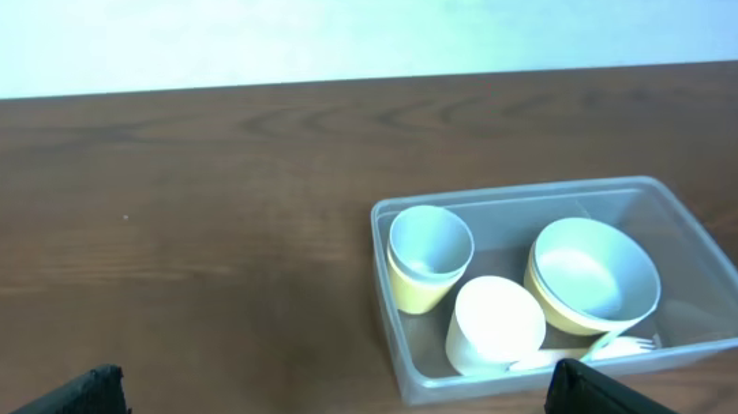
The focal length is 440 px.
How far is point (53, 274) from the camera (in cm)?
49.5
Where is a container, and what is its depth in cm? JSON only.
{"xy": [704, 322], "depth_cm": 41.8}
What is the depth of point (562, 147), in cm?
62.7
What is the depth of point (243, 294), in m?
0.482
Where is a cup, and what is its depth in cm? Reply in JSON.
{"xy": [429, 234], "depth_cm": 42.8}
